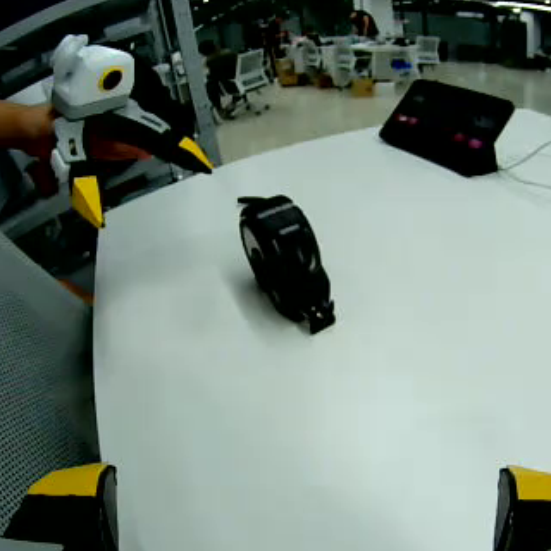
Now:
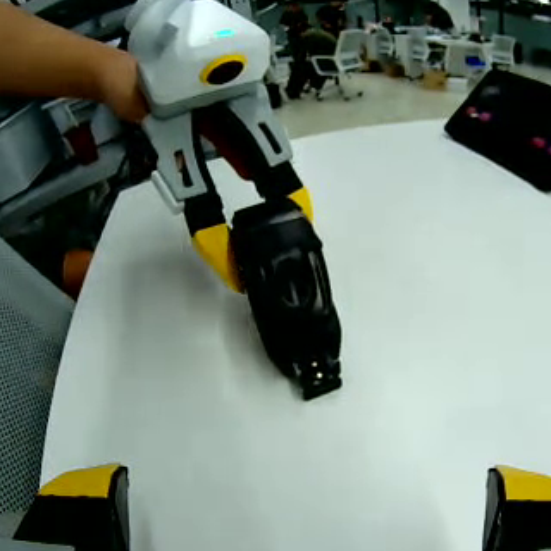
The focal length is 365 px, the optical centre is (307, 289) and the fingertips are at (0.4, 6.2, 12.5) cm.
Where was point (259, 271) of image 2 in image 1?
[271, 242]
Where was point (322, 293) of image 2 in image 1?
[315, 257]
